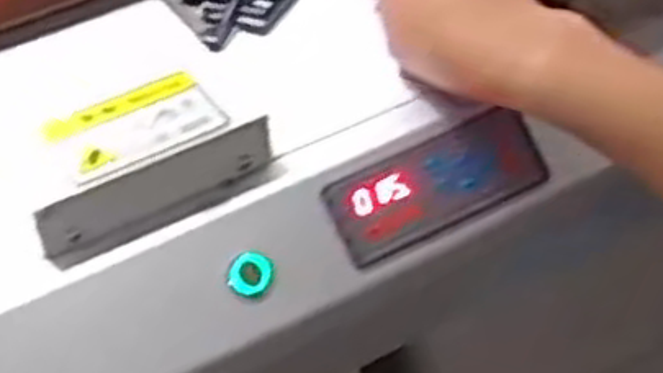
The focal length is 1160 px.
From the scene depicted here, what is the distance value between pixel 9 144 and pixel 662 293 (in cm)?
48.5

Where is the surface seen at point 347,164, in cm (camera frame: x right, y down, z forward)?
(0.7, -1.1, 55.9)

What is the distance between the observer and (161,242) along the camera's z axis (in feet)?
1.701

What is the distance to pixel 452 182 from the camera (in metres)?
0.570

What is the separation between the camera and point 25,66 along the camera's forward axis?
1.921 feet

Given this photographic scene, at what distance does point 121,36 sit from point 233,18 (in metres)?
0.068

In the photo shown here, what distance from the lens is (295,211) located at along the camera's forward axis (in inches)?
21.36

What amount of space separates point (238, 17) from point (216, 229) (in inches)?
6.44

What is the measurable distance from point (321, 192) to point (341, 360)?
9.7 centimetres

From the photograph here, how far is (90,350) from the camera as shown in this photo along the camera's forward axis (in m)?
0.502

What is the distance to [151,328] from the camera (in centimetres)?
51.3

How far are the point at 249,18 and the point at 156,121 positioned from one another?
0.123 m

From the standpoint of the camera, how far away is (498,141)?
0.578 m

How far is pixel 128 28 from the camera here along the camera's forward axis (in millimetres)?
606

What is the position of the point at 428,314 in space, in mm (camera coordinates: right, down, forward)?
(49, 65, 610)

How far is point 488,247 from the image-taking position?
1.919 ft

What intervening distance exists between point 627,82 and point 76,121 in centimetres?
25.2

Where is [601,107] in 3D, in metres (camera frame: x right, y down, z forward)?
(0.121, -0.036, 0.540)
